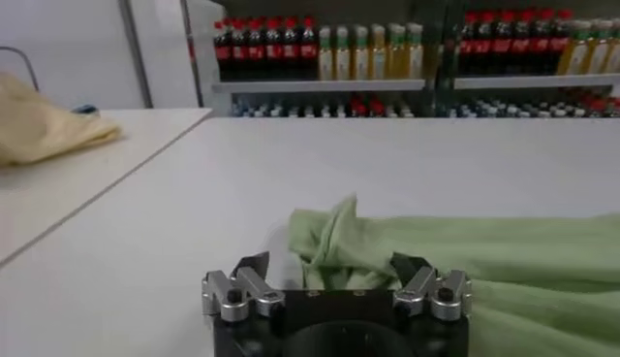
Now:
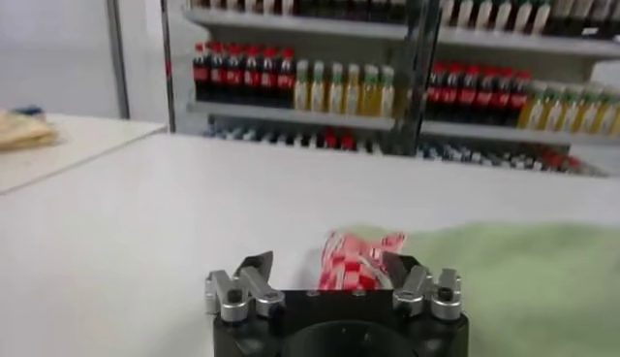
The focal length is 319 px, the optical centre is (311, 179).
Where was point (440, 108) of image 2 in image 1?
[472, 61]
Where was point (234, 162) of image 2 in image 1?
[296, 139]
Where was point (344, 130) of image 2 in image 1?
[371, 95]
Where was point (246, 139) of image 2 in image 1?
[274, 115]
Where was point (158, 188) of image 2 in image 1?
[236, 172]
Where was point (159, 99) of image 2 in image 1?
[179, 83]
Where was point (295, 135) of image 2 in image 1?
[322, 106]
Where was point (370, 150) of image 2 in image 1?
[400, 114]
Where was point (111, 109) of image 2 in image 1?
[135, 99]
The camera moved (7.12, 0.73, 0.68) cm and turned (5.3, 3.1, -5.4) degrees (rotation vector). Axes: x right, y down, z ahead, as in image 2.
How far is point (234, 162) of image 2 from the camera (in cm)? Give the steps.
Match in image 1: (296, 139)
Lens distortion: small
Without the rotation = (296, 139) rotated by (-5.3, -3.1, 5.4) degrees = (281, 167)
Shift in x = 281 - 234 = 47 px
Pixels from centre = 281 - 311 = -30 px
Depth = (focal length × move right - pixels from centre × move ahead) / shift = (319 × 7.12 - (-30) × 0.68) / 47 = (2271.28 - (-20.4)) / 47 = 2291.68 / 47 = 48.8 cm
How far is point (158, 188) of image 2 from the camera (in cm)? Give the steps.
Match in image 1: (236, 172)
Lens distortion: small
Without the rotation = (236, 172) rotated by (-5.3, -3.1, 5.4) degrees = (217, 194)
Shift in x = 217 - 158 = 59 px
Pixels from centre = 217 - 311 = -94 px
Depth = (focal length × move right - pixels from centre × move ahead) / shift = (319 × 7.12 - (-94) × 0.68) / 59 = (2271.28 - (-63.92)) / 59 = 2335.2 / 59 = 39.6 cm
